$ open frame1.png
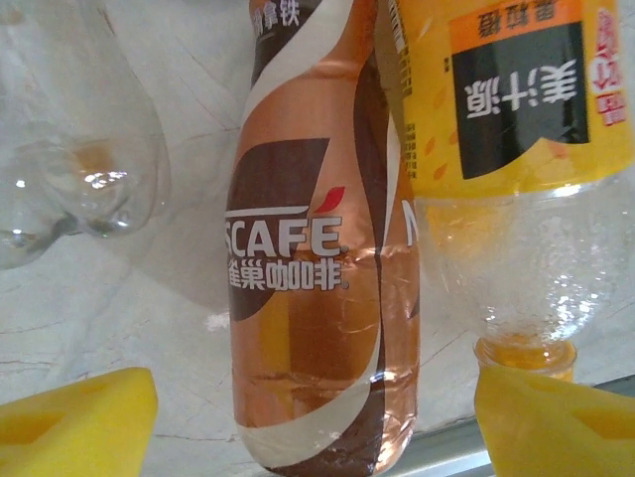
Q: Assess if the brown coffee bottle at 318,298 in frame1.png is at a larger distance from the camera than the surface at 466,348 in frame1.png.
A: nope
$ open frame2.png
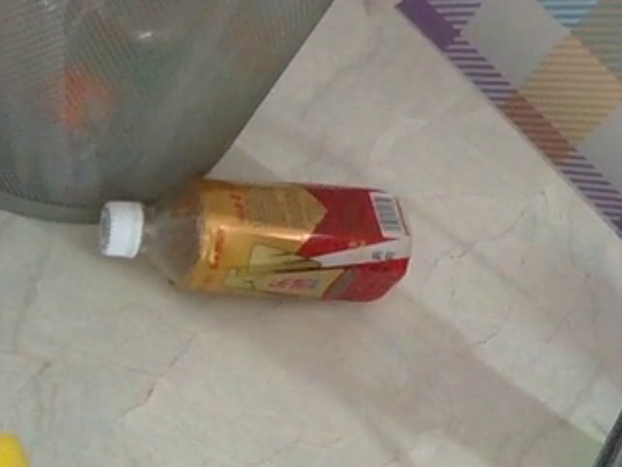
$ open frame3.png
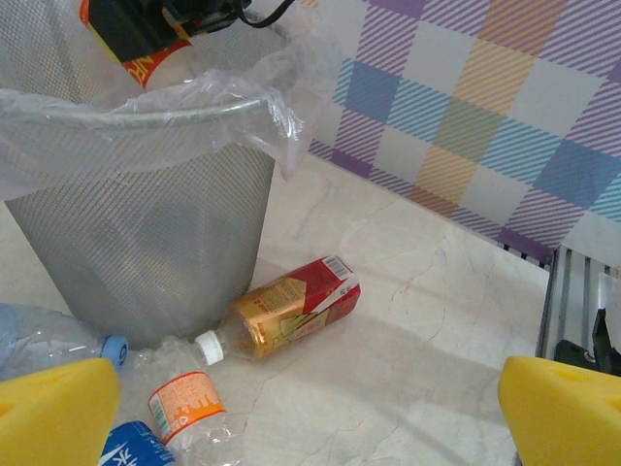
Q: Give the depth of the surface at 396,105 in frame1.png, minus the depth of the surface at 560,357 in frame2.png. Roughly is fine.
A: -17 inches
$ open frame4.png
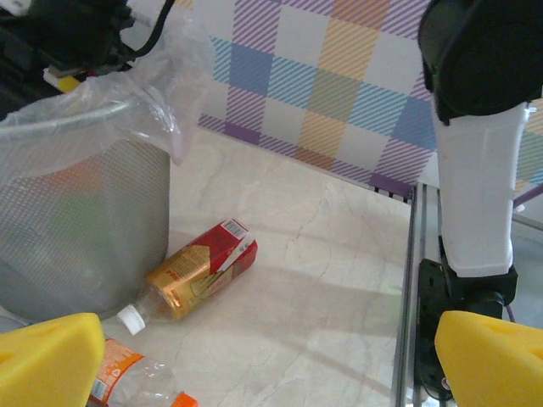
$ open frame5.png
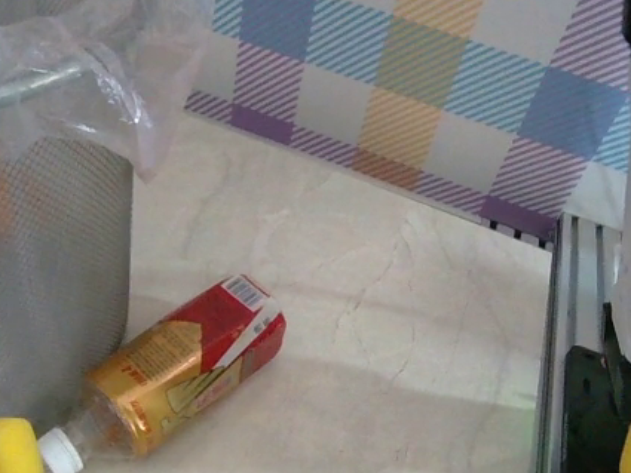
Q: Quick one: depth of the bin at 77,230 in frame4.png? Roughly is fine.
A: 11 inches
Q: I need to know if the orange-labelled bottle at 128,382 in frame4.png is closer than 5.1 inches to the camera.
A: nope
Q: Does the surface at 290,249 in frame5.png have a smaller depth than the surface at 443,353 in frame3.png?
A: nope
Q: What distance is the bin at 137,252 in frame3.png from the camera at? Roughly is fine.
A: 12 inches
